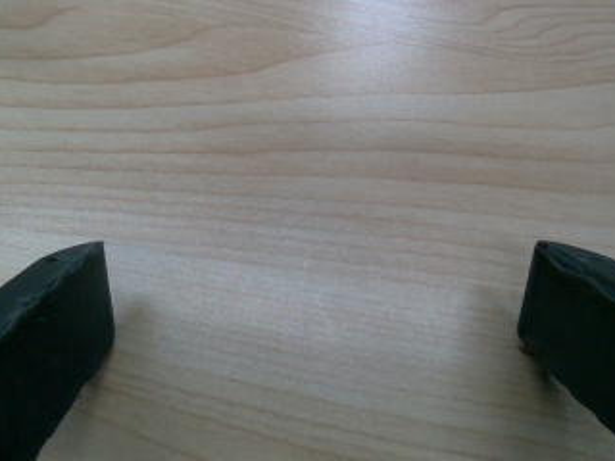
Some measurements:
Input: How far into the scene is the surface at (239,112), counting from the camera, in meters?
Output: 0.126
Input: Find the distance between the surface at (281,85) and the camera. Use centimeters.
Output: 13.1
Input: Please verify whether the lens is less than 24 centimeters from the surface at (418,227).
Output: yes
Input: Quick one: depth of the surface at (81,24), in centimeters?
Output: 14.0
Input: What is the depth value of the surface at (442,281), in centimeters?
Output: 10.5
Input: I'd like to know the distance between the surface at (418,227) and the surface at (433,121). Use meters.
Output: 0.037
